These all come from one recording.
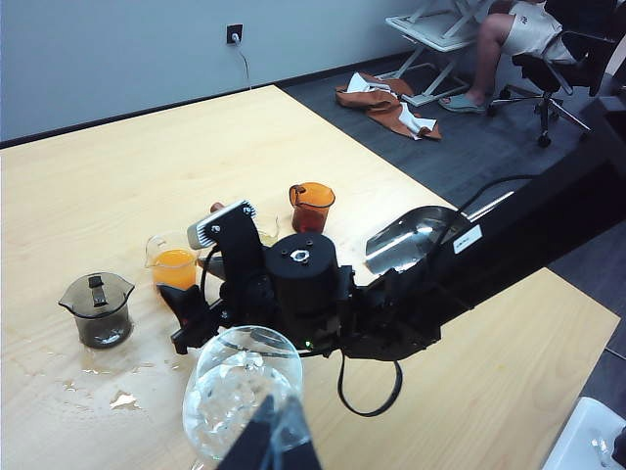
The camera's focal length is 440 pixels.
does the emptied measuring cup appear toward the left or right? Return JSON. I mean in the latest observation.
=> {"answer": "left"}
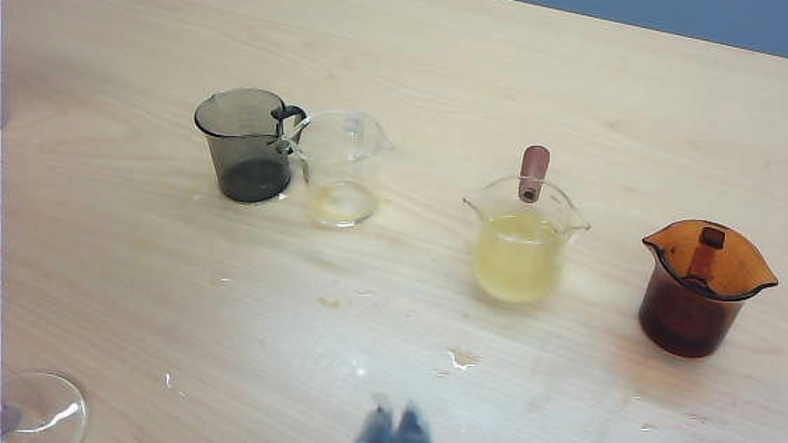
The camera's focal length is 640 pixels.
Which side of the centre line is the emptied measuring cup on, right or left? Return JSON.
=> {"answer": "right"}
